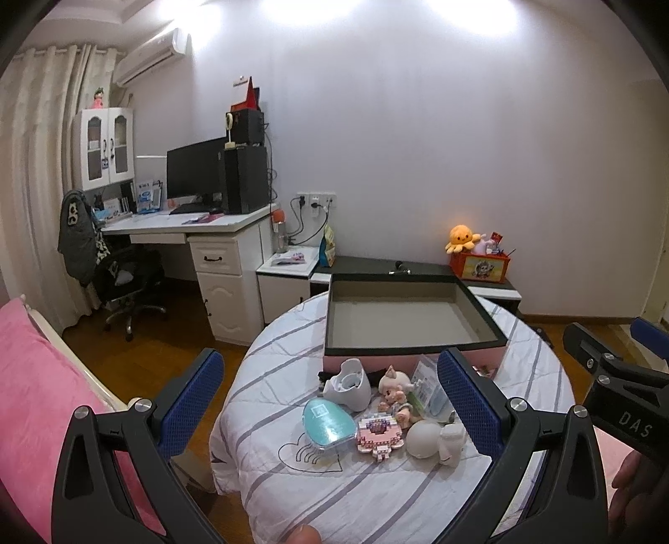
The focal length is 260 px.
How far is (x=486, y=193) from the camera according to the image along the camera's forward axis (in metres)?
1.282

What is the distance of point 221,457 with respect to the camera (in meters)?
0.302

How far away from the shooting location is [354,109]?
4.129 feet

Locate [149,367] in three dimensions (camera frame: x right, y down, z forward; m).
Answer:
(-1.045, 0.540, 1.175)

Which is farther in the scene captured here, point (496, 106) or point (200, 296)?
point (200, 296)

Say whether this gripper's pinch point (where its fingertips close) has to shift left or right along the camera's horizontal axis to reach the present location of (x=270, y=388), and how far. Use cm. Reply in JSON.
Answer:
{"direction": "left", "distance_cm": 7.9}

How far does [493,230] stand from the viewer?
4.456 ft

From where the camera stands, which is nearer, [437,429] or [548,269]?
[437,429]

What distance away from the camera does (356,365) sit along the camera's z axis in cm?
30.8

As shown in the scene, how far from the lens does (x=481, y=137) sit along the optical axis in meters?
1.155

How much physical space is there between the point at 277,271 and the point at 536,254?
1.695 metres

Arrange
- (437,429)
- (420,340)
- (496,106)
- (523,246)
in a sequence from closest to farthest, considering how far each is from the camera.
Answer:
1. (437,429)
2. (420,340)
3. (496,106)
4. (523,246)

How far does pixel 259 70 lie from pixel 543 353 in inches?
75.59

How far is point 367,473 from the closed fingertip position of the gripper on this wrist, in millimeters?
193

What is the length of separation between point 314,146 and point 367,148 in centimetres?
31.4

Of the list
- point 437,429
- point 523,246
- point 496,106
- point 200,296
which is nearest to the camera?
point 437,429

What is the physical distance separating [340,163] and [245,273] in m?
0.823

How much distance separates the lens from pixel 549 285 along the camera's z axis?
54.15 inches

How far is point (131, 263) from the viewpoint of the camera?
1392mm

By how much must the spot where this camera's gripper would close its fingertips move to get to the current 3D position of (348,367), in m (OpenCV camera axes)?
(0.026, 0.081, 0.181)

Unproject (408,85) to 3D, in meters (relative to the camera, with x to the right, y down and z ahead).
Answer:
(0.461, -1.083, 1.131)

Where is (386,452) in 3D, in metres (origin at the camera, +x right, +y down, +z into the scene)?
(0.061, 0.186, 0.220)

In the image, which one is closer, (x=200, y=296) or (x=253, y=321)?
(x=253, y=321)

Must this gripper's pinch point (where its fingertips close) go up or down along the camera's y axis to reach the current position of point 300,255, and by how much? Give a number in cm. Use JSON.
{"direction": "up", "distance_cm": 15.1}

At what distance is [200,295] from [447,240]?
1.899 m

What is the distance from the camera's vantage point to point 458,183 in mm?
1303

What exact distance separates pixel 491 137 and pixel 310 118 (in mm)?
1087
